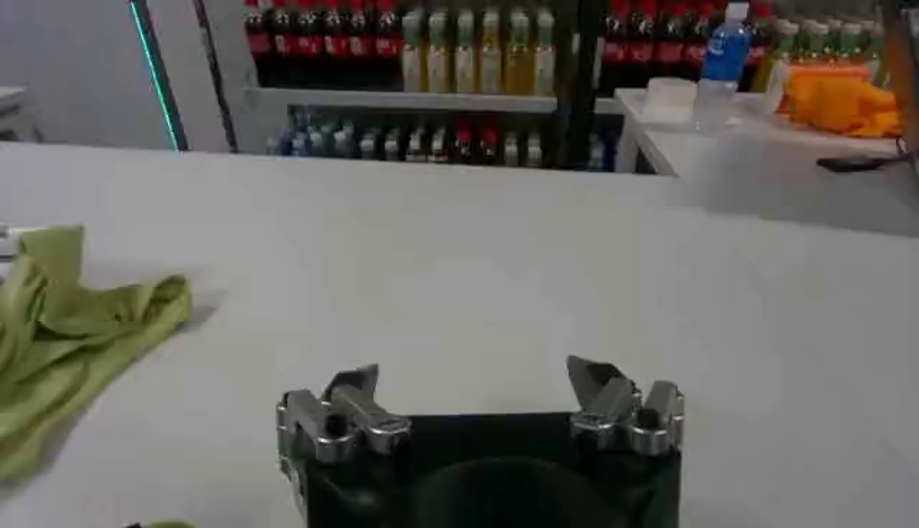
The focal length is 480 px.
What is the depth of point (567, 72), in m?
1.205
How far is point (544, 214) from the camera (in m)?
0.560
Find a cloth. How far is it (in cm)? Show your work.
Location: (840, 105)
Endpoints: (843, 133), (845, 77)
Apparent size = sqrt((845 - 843)^2 + (133 - 77)^2) = 56 px
True size: about 10.3 cm
Distance from the camera = focal length * true size / apparent size = 480 * 10.3 / 56 = 88.3 cm
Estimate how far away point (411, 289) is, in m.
0.430
